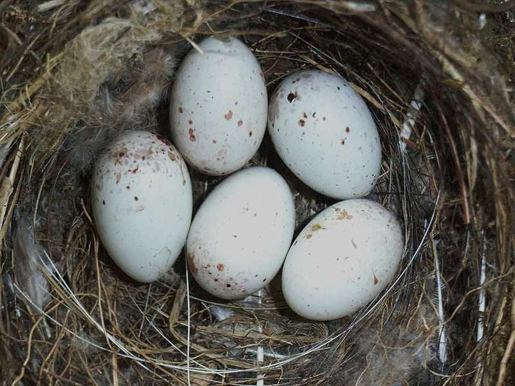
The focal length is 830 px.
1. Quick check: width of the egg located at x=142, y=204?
1.2 centimetres
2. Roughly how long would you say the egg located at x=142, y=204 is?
1.9 centimetres
